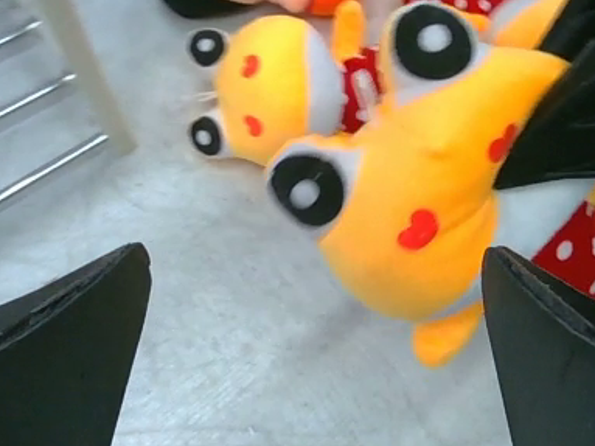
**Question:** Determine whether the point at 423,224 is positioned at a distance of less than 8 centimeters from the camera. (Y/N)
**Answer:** N

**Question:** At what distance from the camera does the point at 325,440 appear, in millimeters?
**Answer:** approximately 403 millimeters

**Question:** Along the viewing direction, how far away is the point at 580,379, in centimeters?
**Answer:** approximately 8.9 centimeters

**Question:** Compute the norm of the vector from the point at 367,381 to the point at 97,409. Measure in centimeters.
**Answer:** approximately 31.6 centimeters

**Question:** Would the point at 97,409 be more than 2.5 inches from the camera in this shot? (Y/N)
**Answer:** Y

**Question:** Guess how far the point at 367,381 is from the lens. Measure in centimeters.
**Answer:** approximately 41.8 centimeters

